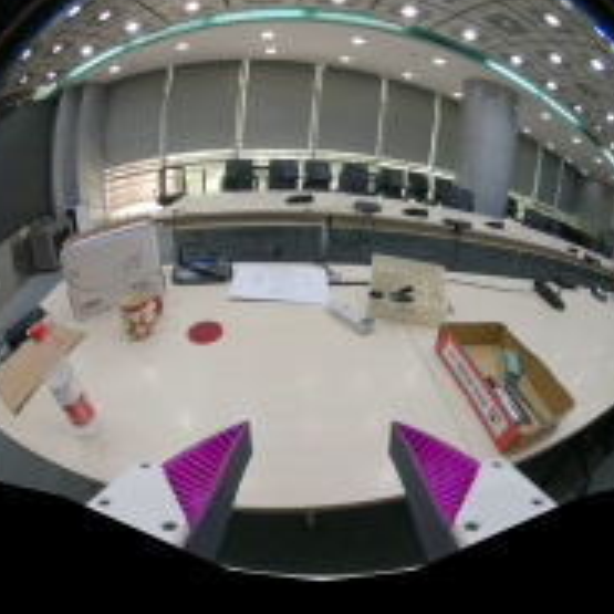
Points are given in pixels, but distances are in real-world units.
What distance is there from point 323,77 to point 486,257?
422.6cm

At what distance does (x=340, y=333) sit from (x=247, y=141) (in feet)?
16.216

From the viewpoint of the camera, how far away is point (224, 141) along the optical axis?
4.328 meters

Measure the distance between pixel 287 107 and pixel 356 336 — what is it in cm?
512.2

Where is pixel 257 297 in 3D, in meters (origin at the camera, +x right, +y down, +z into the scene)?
(-0.142, -0.029, 0.818)

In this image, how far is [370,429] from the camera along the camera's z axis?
45.5 centimetres

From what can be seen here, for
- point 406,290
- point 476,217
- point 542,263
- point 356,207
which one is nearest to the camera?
point 406,290

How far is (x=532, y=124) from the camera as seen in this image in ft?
11.698

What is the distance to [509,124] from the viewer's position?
2.906 meters

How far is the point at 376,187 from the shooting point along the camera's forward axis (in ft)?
17.155

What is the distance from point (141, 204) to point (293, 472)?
5522mm

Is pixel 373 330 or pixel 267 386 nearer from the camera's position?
pixel 267 386

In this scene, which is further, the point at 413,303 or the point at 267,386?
the point at 413,303

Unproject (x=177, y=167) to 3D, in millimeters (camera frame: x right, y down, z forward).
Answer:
(-2264, -2414, 4228)

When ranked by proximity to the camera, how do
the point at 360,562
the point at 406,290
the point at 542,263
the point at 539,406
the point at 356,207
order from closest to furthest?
1. the point at 539,406
2. the point at 406,290
3. the point at 360,562
4. the point at 356,207
5. the point at 542,263

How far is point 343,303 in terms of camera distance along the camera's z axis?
77.4cm

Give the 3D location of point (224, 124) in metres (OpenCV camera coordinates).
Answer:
(-1.487, -3.180, 4.158)

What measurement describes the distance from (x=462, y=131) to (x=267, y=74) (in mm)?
3468

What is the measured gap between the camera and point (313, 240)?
3404 millimetres

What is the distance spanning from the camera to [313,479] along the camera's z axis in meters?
0.371

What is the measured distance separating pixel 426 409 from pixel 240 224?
1756mm

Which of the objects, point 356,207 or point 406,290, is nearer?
point 406,290

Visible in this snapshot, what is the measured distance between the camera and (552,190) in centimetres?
556.5
